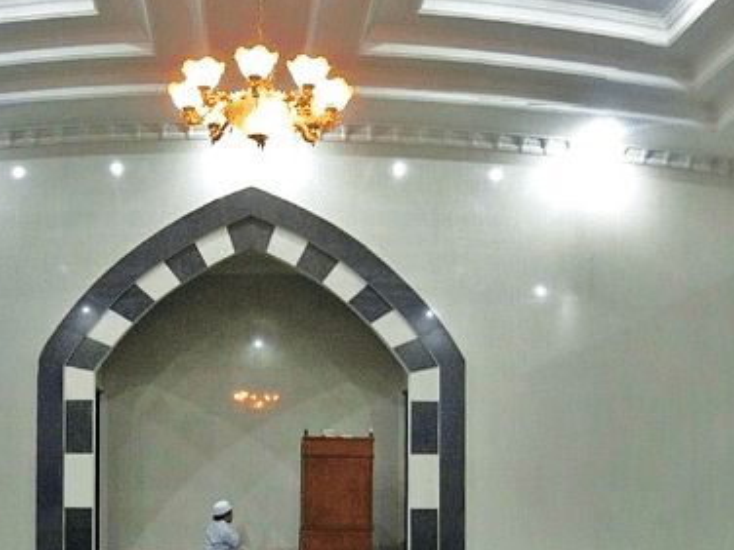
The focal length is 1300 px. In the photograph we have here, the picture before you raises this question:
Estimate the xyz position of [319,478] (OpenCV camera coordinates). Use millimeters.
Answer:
(-350, 1480, 9519)

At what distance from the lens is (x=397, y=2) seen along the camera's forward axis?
751 cm

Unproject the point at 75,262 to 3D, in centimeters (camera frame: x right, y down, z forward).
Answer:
(-211, -9, 934)

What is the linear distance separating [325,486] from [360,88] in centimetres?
293

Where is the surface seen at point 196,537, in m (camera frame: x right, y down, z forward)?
(-1.34, 2.06, 10.27)

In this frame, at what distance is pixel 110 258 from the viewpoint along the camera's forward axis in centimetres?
935

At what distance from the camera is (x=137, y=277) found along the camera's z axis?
9334mm

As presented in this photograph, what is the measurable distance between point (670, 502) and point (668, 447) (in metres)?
0.39

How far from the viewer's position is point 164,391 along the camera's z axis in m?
10.4

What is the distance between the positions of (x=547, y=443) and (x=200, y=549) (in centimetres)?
287

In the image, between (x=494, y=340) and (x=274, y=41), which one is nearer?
(x=274, y=41)

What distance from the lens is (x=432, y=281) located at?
9.49 metres

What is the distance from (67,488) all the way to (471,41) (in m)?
4.15

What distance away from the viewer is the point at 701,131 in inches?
366

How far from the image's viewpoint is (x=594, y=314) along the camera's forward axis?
9668 mm

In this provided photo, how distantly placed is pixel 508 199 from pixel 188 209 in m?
2.36

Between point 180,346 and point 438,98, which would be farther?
point 180,346

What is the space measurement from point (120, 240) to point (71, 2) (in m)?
2.28

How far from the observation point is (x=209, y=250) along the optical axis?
9387 millimetres

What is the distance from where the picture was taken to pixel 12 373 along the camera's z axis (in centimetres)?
924

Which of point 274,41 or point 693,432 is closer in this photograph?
point 274,41
